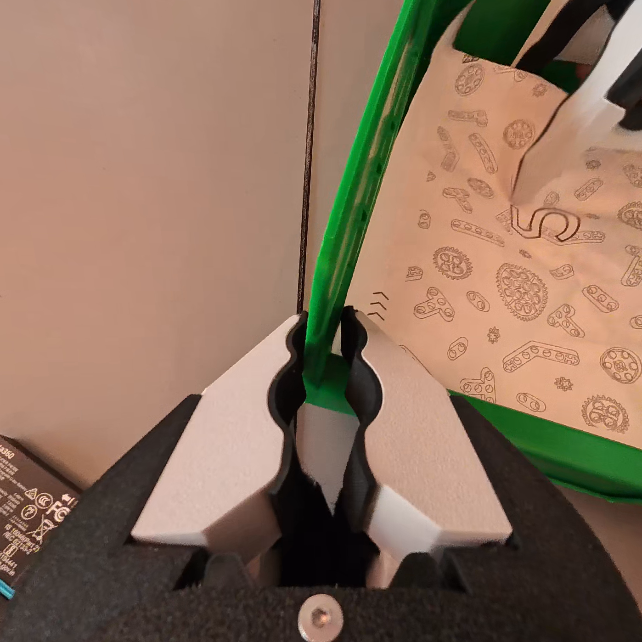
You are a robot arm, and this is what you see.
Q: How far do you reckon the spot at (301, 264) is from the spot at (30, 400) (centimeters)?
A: 14.3 cm.
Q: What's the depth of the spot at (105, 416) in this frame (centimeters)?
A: 16.5 cm.
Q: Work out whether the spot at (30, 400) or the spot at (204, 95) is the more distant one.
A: The spot at (204, 95).
